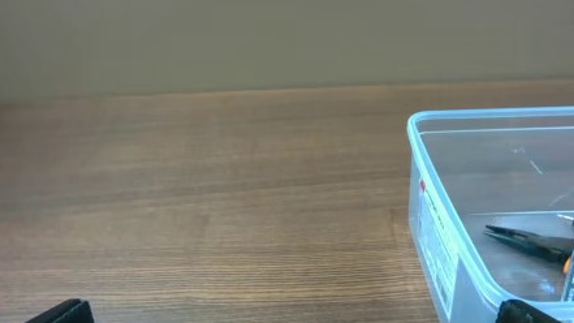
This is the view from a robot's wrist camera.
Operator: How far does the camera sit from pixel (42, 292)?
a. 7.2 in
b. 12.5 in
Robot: b
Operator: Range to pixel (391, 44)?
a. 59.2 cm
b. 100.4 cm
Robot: a
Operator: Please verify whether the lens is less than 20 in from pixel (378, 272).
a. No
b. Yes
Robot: b
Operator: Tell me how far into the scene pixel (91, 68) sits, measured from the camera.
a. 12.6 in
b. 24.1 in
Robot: b
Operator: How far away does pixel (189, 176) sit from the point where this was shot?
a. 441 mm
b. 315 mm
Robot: a
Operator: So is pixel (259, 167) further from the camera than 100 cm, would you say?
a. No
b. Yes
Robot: a
